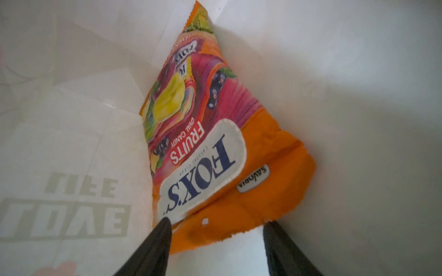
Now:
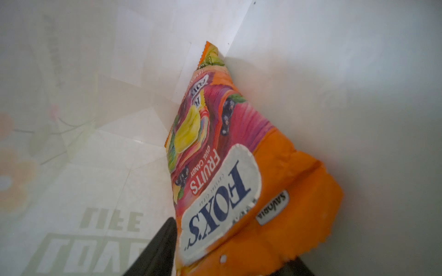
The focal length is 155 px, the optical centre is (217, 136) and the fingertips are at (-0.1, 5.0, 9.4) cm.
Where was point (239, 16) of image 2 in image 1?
out of view
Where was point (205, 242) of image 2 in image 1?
[185, 208]
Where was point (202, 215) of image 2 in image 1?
[183, 183]
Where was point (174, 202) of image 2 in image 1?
[152, 171]
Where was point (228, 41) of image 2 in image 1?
[219, 6]
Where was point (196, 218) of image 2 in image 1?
[176, 186]
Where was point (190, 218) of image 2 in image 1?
[169, 186]
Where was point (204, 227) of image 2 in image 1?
[184, 194]
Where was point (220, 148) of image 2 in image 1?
[205, 121]
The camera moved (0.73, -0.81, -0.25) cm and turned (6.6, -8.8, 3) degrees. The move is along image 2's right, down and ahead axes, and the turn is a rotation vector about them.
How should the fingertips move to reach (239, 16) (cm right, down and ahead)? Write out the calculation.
Same point in image 1: out of view, so can't triangulate
Estimated depth ~ 14.0 cm
Right of the camera ~ 1.9 cm
Down from the camera ~ -10.2 cm
From the fingertips = (right, down, depth) - fingertips = (1.9, -10.2, 14.0) - (-0.1, 5.0, 9.4) = (2.0, -15.2, 4.6) cm
If I closed now, would that point be between the fingertips? no
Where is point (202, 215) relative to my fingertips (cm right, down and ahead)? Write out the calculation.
Same point in image 1: (183, 183)
Lens distortion: small, but non-square pixels can throw off triangulation
Estimated depth ~ 8.7 cm
Right of the camera ~ -0.8 cm
Down from the camera ~ 4.1 cm
From the fingertips = (right, down, depth) - fingertips = (-0.8, 4.1, 8.7) - (-0.1, 5.0, 9.4) = (-0.7, -0.9, -0.7) cm
If I closed now, would that point be between the fingertips? maybe
